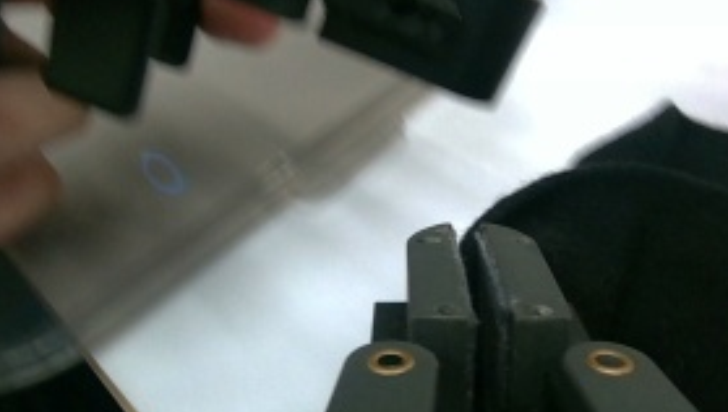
**What's the depth of the point at x=220, y=345 in this frame? Reply in plain English.**
It's 14.2 centimeters away.

**How far apart are the point at x=695, y=157 and the point at x=100, y=277 in real space, point to point? Reply in plain English.**
About 16.1 centimeters.

**Can you tell how far the point at x=100, y=277 is from the camera? Reply in plain English.**
Roughly 16.2 centimeters.

**Where along the depth axis is the point at x=604, y=196, counting from the camera? Reply in plain English.**
That's 11.5 centimeters.

**need distance the point at x=220, y=345 to the point at x=364, y=259
Reply in plain English.**
They're about 4.2 centimeters apart.

**From the camera, how far is the point at x=645, y=400? Reply in plain English.**
It's 5.8 centimeters away.

**Please tell me the depth of the point at x=695, y=157 as seen from the camera. Reply in plain English.**
13.6 centimeters, roughly.

**Where along the depth axis is the point at x=353, y=1, counting from the camera? Reply in plain English.**
It's roughly 10.6 centimeters from the lens.

